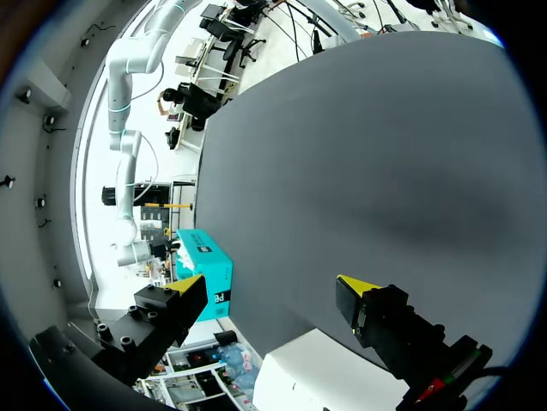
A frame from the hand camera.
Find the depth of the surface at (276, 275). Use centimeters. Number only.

45.5

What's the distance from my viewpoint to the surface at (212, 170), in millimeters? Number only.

877

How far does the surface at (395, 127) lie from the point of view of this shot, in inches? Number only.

9.2

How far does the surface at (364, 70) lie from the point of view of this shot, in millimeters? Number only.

265

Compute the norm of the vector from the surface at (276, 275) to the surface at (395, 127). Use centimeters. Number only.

43.4

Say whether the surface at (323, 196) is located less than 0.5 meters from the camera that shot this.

Yes.

